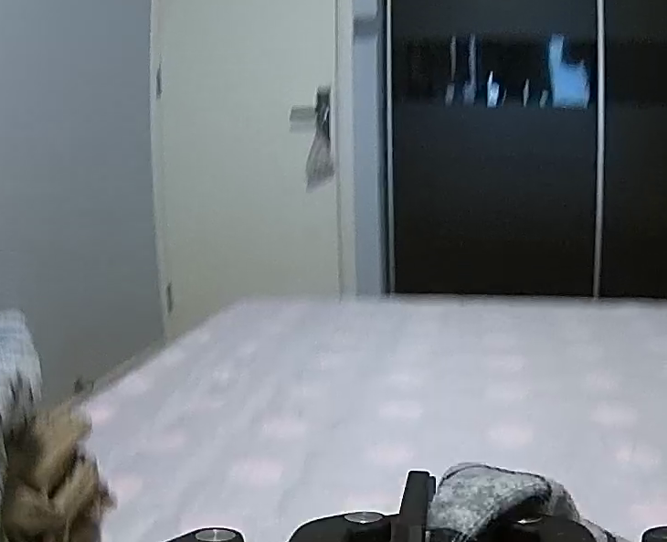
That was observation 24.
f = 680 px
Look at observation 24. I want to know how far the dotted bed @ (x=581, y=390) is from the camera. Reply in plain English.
The dotted bed @ (x=581, y=390) sits about 1.03m away.
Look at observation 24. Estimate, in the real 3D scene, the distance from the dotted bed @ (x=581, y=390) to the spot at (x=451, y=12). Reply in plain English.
Close to 1.78m.
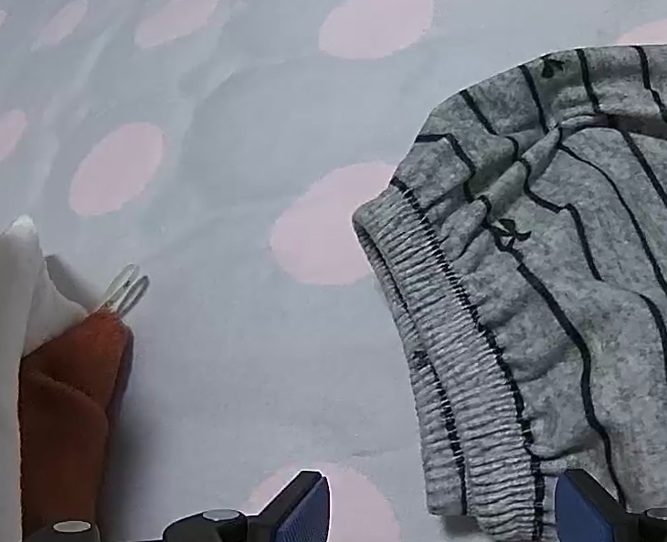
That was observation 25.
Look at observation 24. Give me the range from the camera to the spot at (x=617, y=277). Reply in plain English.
Estimated at 2.32m.
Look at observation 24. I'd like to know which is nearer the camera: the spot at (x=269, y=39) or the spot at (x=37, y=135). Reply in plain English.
That would be the spot at (x=37, y=135).
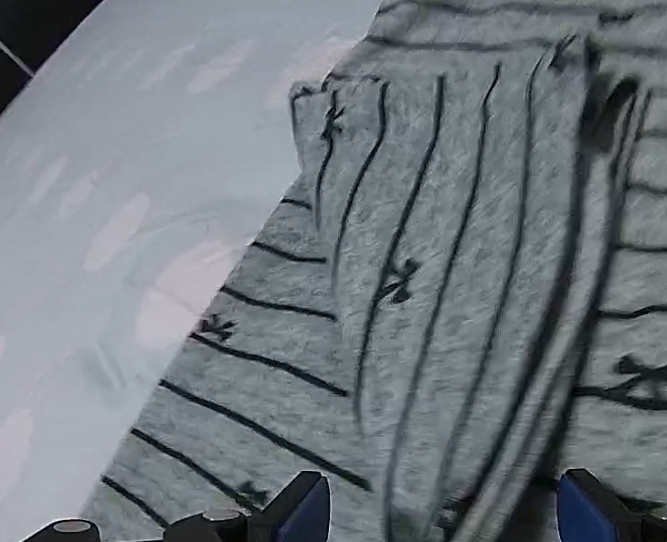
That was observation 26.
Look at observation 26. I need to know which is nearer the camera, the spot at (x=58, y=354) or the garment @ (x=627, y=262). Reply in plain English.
The garment @ (x=627, y=262) is the nearer one.
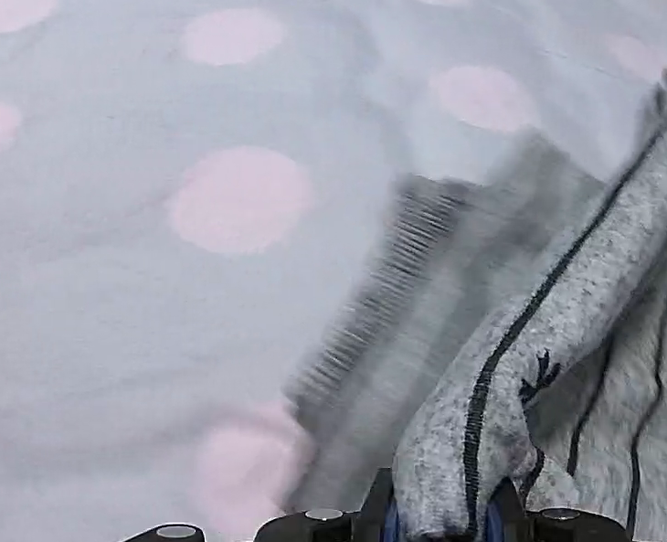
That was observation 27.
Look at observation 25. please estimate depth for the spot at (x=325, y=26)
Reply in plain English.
Approximately 0.40m.
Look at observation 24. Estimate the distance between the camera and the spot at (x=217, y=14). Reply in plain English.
Around 2.59m.
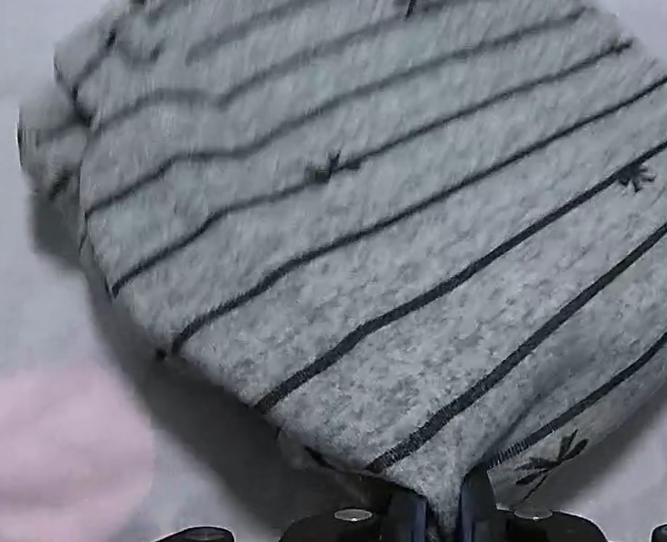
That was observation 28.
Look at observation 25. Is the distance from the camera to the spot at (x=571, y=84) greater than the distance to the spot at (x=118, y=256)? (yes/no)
No.
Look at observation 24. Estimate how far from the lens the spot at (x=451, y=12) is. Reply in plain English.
2.38m or so.
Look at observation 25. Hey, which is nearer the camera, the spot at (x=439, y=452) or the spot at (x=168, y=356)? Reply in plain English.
Should be the spot at (x=439, y=452).
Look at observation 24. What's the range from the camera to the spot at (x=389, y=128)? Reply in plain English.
2.52m.
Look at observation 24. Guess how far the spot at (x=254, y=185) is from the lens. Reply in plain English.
I'd say 2.66m.
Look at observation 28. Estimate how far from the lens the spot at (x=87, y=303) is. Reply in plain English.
Estimated at 0.22m.
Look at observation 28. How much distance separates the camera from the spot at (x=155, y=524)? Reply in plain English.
I'd say 0.18m.
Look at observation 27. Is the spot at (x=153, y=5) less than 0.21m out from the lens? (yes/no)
No.
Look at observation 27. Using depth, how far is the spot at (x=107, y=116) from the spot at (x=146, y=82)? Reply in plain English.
roughly 0.04m
